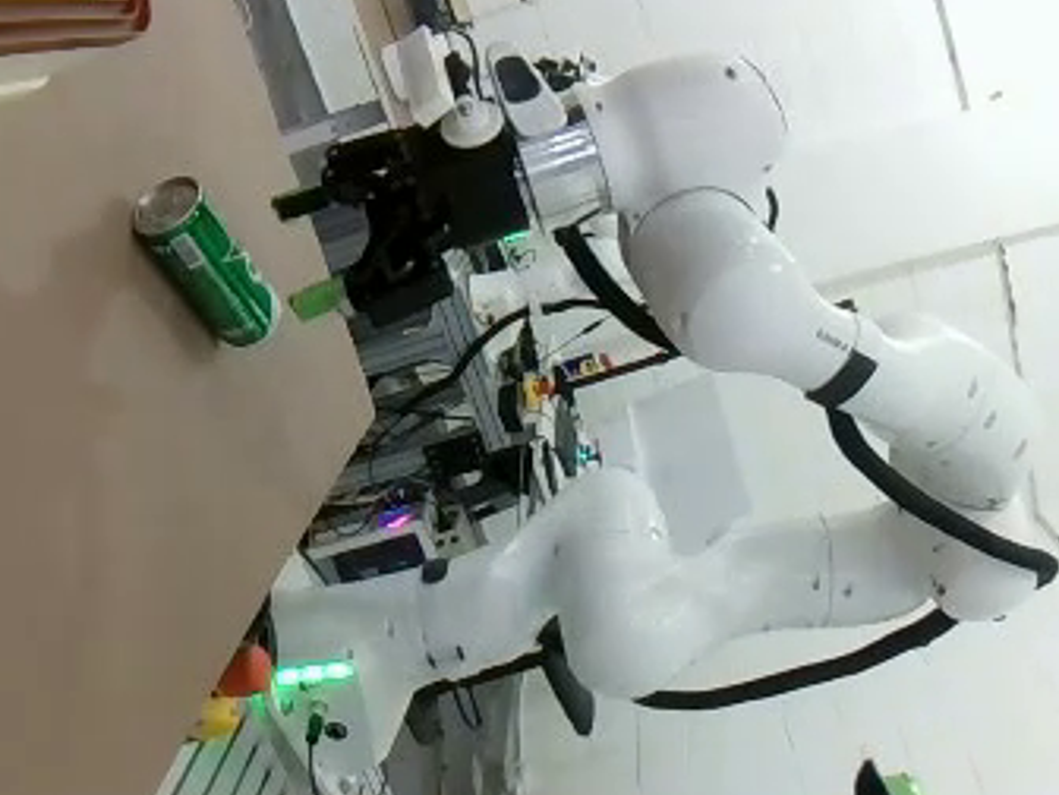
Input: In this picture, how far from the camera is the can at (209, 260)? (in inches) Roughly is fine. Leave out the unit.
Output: 29
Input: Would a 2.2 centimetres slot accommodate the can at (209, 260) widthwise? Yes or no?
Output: no
